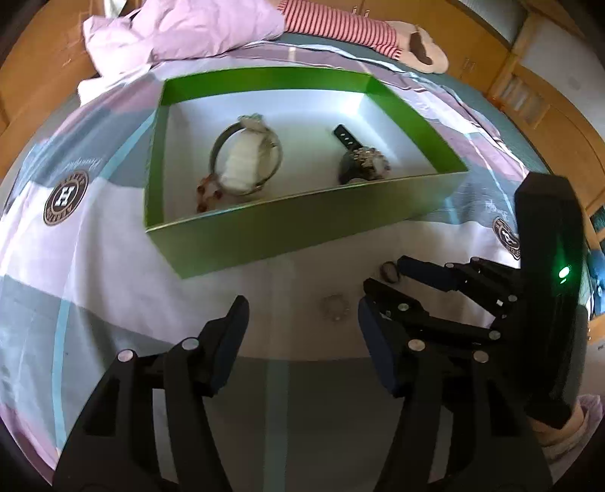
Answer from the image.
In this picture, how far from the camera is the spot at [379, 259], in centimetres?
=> It's 19.9 cm away.
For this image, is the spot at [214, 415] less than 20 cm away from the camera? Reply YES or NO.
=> YES.
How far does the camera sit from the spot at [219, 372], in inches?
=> Maybe 2.5 in.
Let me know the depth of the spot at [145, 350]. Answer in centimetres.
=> 12.5 cm from the camera.
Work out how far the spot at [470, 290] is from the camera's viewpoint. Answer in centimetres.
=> About 12.9 cm.
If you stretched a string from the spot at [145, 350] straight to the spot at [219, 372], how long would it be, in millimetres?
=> I get 111 mm.
